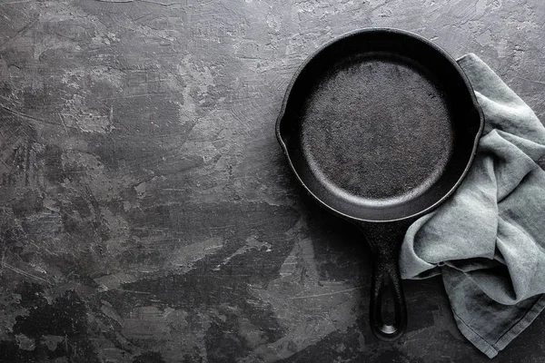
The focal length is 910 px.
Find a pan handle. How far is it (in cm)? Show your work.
Position in the image: (386, 279)
Edges: (383, 223), (389, 340)
Size in the image = √((389 - 383)² + (340 - 223)²) = 117 px
Real size ≈ 12.1 cm
Depth = focal length · real size / size in the image = 910 · 12.1 / 117 = 94.1 cm
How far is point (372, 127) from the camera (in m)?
0.970
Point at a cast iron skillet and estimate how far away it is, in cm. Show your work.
Position in the image: (380, 141)
Edges: (374, 29), (388, 339)
Size in the image = √((388 - 374)² + (339 - 29)²) = 310 px
Real size ≈ 33.4 cm
Depth = focal length · real size / size in the image = 910 · 33.4 / 310 = 98.0 cm
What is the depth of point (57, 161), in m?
1.004
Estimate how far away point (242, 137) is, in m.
0.988
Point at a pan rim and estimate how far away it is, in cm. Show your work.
Position in the image: (435, 49)
Edges: (279, 114), (482, 125)
Size in the image = √((482 - 279)² + (125 - 114)²) = 203 px
Real size ≈ 21.0 cm
Depth = focal length · real size / size in the image = 910 · 21.0 / 203 = 94.1 cm
